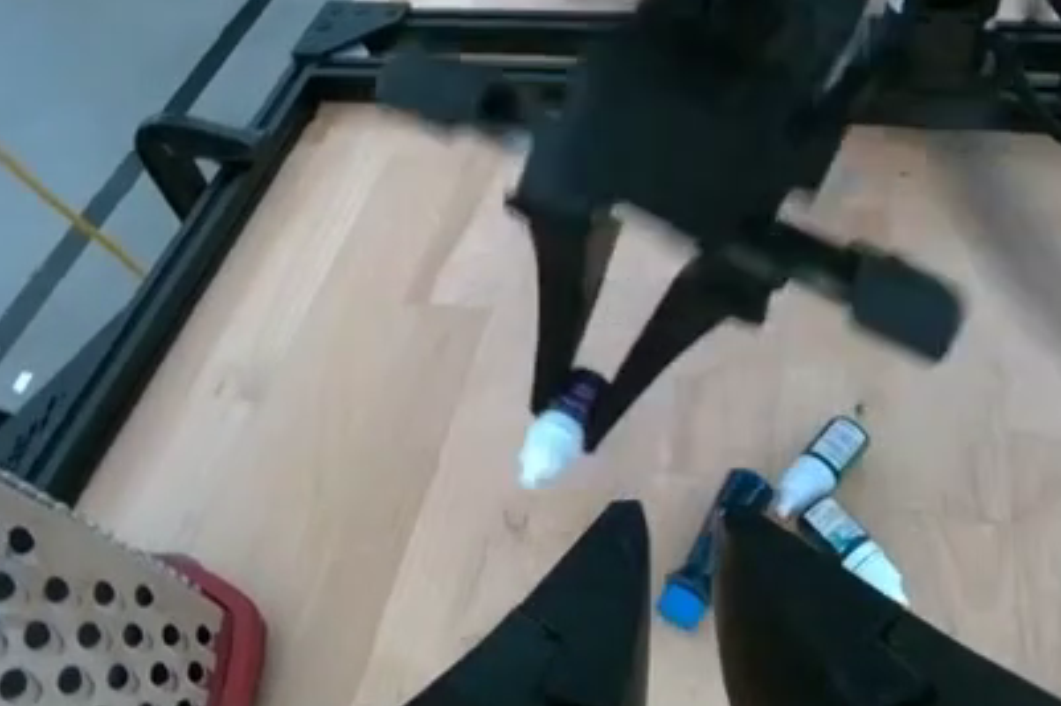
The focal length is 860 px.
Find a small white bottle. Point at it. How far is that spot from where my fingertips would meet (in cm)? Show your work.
Where the fingertips would meet: pixel (674, 532), depth ≈ 11.0 cm
Small white bottle: pixel (826, 519), depth ≈ 31.9 cm
Forward = object depth - fingertip depth = 31.9 - 11.0 = 20.9 cm
Right of the fingertips ≈ 7.6 cm
Down from the fingertips ≈ 3.2 cm
Straight-line distance = √(forward² + right² + down²) = √(20.9² + 7.6² + 3.2²) = 22.5 cm
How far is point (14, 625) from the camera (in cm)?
21.5
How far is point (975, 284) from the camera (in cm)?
39.9
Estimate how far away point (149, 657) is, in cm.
26.3
